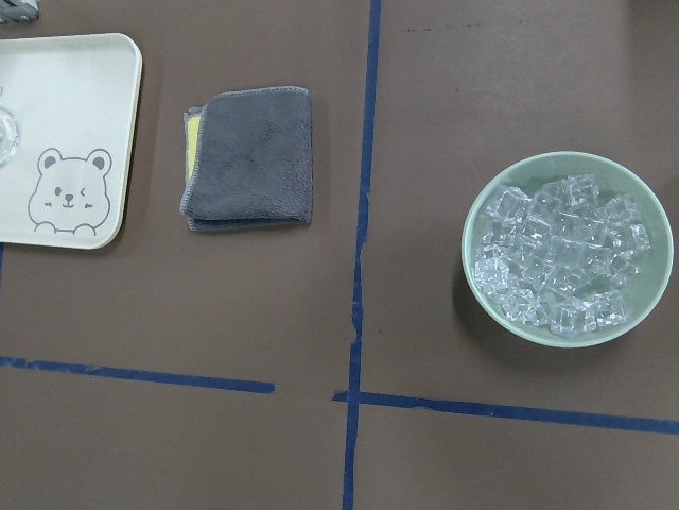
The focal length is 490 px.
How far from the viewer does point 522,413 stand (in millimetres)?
386

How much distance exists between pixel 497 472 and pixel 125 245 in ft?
1.301

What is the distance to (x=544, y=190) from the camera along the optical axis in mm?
363

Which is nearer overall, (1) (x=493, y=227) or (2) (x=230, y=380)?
(1) (x=493, y=227)

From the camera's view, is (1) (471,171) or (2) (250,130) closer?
(1) (471,171)

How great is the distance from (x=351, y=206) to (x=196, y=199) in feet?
0.467

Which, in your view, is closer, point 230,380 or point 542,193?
point 542,193

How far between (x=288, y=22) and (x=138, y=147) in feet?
0.634

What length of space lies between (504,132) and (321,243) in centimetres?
18.2

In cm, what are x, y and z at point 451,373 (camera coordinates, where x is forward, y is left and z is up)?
(40.2, -9.1, -9.8)

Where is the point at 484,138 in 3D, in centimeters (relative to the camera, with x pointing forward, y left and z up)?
(41.4, -12.1, 9.7)

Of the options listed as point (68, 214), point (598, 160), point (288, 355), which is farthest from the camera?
point (68, 214)

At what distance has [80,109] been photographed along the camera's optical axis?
51.6 cm

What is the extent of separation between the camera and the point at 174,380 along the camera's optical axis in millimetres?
463

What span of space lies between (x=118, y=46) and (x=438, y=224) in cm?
37.9

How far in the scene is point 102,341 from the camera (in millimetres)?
486

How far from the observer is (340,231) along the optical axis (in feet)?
1.433

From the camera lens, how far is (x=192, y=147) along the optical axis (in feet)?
1.543

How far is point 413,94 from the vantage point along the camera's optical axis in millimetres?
433

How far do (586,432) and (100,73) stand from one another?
0.564 m

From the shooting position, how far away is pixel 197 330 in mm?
462

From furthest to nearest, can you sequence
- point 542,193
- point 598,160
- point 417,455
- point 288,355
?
point 288,355 → point 417,455 → point 542,193 → point 598,160

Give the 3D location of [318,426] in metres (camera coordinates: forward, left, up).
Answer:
(0.425, 0.019, -0.150)
